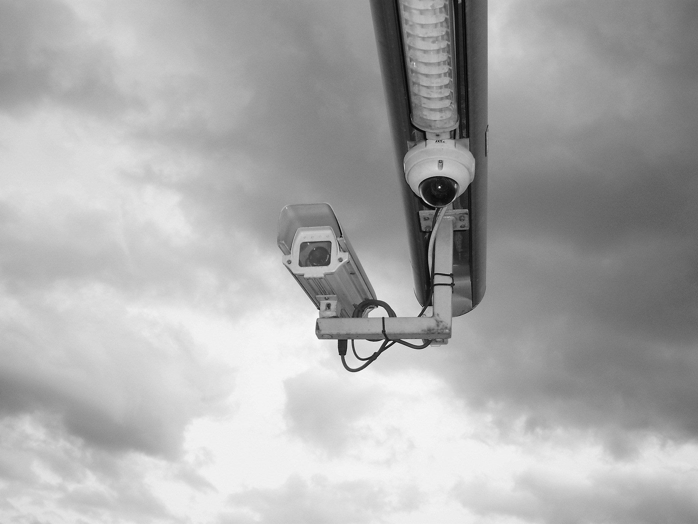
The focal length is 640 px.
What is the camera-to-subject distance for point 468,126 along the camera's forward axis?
2848mm

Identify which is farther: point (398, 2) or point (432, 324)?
point (432, 324)

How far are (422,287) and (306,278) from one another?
143 centimetres

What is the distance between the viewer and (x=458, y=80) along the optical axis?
263 cm

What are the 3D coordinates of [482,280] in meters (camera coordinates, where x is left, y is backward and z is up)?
(-0.88, -4.20, -0.12)

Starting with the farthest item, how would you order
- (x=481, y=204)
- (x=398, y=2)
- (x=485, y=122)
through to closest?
1. (x=481, y=204)
2. (x=485, y=122)
3. (x=398, y=2)

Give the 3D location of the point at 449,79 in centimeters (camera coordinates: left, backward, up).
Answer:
(-40, -257, 73)

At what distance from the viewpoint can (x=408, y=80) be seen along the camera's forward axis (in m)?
2.63

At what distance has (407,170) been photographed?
300 cm

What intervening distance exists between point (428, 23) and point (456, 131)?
641 millimetres

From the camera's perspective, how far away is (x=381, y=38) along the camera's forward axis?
8.14 feet

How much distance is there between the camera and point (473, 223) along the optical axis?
354cm

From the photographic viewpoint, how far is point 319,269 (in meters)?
3.09

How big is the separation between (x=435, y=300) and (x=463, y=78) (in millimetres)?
1051

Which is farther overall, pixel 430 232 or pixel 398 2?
pixel 430 232

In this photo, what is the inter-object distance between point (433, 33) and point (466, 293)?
2.23m

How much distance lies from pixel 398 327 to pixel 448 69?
1204mm

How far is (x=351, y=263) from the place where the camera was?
3188 millimetres

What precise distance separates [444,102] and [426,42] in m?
0.32

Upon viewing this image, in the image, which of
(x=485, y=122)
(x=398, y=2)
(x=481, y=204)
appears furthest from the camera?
(x=481, y=204)

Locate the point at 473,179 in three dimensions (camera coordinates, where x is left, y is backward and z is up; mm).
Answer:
(-612, -3160, 408)

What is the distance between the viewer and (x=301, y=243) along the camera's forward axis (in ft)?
10.3

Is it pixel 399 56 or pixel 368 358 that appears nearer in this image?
pixel 399 56
